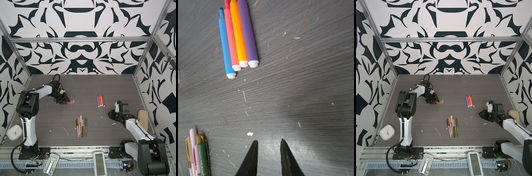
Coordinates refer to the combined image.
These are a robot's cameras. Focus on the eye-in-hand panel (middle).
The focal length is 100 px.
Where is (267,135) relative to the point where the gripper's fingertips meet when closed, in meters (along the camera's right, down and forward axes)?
(0.000, 0.013, 0.046)

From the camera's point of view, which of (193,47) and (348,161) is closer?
(348,161)

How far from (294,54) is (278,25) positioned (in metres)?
0.045

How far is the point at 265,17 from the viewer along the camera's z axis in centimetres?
14.2

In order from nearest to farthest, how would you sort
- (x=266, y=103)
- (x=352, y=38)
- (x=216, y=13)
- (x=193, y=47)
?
(x=352, y=38)
(x=266, y=103)
(x=216, y=13)
(x=193, y=47)

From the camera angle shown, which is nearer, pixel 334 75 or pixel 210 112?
pixel 334 75

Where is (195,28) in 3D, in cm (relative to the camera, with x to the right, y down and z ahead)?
(-17.0, -13.5, 24.8)

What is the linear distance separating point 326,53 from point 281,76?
0.055 m

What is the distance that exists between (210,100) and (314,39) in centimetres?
21.7

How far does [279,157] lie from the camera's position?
0.130 m

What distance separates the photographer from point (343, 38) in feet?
0.310

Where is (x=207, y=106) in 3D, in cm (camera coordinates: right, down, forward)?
(-12.5, 3.9, 22.0)

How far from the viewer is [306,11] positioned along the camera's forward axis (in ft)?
0.371

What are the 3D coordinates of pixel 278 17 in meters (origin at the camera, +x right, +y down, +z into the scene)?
(0.017, -0.088, 0.131)

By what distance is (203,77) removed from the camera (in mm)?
230

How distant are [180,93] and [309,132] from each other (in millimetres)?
350

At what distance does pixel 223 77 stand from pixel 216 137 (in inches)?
4.50

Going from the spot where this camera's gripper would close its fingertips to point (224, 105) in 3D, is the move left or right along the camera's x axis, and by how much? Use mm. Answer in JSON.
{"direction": "left", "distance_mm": 81}

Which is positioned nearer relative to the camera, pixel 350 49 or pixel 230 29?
pixel 350 49

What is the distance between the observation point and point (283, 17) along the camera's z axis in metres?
0.128

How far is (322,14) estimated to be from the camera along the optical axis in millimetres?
104

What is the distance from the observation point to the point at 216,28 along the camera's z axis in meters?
0.204

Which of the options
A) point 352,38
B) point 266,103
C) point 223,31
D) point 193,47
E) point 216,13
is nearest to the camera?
point 352,38

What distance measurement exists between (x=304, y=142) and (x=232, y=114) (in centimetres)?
12.6

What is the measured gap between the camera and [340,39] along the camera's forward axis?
0.314 feet

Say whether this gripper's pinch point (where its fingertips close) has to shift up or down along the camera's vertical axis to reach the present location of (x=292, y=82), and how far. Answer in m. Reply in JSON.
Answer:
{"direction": "up", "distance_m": 0.058}

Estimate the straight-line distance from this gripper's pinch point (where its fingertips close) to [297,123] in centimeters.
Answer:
4.4
